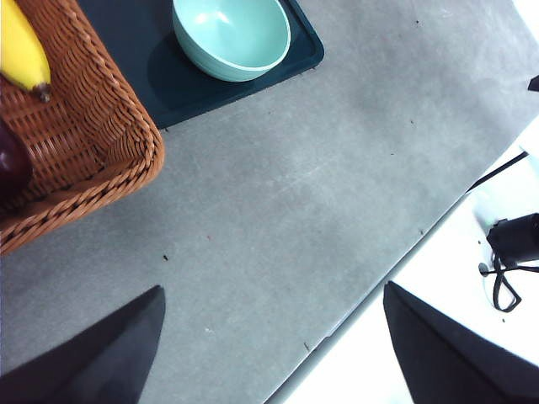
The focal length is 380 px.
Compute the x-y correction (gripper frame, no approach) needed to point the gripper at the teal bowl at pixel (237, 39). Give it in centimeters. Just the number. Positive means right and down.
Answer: (-4.4, -9.1)
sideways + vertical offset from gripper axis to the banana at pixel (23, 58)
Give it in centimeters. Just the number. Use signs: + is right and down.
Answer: (-18.4, -7.2)
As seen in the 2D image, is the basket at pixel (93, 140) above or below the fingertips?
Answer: above
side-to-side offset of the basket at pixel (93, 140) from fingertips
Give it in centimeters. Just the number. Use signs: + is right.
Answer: -15.4
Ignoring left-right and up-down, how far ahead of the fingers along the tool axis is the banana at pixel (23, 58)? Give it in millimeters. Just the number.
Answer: 191
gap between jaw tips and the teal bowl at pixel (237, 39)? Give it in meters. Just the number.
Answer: 0.376
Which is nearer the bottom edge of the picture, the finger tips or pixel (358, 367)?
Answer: pixel (358, 367)
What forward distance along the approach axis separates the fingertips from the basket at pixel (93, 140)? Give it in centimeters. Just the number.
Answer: 21.5
